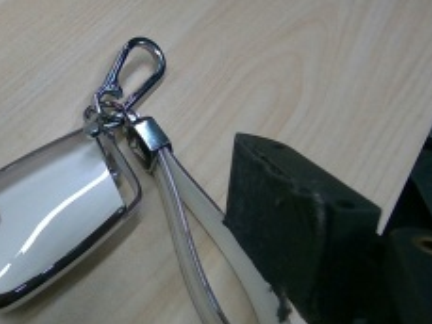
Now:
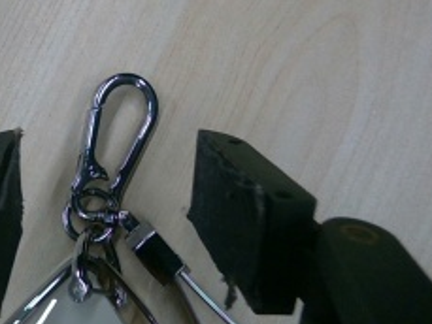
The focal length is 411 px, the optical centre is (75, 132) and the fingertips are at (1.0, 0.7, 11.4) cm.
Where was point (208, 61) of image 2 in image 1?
[202, 56]
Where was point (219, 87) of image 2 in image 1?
[208, 72]
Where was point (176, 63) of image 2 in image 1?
[181, 52]
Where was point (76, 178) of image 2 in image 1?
[100, 87]
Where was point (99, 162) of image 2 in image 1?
[118, 85]
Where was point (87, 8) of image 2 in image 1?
[128, 12]
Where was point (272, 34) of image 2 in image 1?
[246, 52]
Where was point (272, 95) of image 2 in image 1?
[243, 83]
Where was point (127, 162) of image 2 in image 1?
[137, 93]
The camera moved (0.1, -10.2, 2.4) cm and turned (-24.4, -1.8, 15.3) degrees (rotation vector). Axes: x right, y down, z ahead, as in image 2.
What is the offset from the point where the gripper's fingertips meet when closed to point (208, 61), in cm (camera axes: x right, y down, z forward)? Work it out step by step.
Same point in image 1: (202, 56)
Lens distortion: small
With the camera's turn undone = (202, 56) rotated by (24.4, 1.8, -15.3) degrees = (189, -199)
Shift in y = -199 - 61 = -260 px
Pixels from centre = -199 - 132 = -331 px
Depth = (focal length * move down - pixels from centre * move ahead) / shift = (411 * (-10.2) - (-331) * 2.4) / (-260) = (-4192.2 - (-794.4)) / (-260) = -3397.8 / (-260) = 13.1 cm
Right of the camera = (x - centre x) * depth / focal length = (208 - 75) * 13.1 / 411 = 4.2 cm
Down from the camera = (y - centre y) * depth / focal length = (61 - 132) * 13.1 / 411 = -2.3 cm
From the fingertips = (right, down, depth) - fingertips = (4.2, -2.3, 13.1) - (1.0, 0.7, 11.4) = (3.2, -3.0, 1.7) cm
Is that point where the fingertips would close? no
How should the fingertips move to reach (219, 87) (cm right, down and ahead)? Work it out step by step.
Same point in image 1: (208, 72)
Lens distortion: small
With the camera's turn undone = (208, 72) rotated by (24.4, 1.8, -15.3) degrees = (199, -178)
Shift in y = -178 - 87 = -265 px
Pixels from centre = -178 - 132 = -310 px
Depth = (focal length * move down - pixels from centre * move ahead) / shift = (411 * (-10.2) - (-310) * 2.4) / (-265) = (-4192.2 - (-744)) / (-265) = -3448.2 / (-265) = 13.0 cm
Right of the camera = (x - centre x) * depth / focal length = (219 - 75) * 13.0 / 411 = 4.6 cm
Down from the camera = (y - centre y) * depth / focal length = (87 - 132) * 13.0 / 411 = -1.4 cm
From the fingertips = (right, down, depth) - fingertips = (4.6, -1.4, 13.0) - (1.0, 0.7, 11.4) = (3.6, -2.1, 1.6) cm
Is that point where the fingertips would close? no
